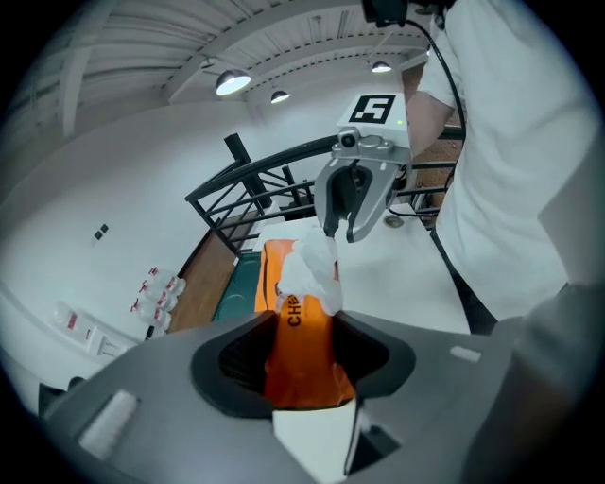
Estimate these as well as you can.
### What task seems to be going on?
Someone seems to be using grippers to handle an orange packet and a crumpled white item.

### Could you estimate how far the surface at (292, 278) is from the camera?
10.1 cm

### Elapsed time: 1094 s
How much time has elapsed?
1094 s

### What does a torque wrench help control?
how tightly a bolt is turned

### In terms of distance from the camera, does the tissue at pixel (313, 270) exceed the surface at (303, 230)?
No

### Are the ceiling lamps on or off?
on

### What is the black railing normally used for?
keeping people from falling

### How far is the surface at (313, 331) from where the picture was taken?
8.2 cm

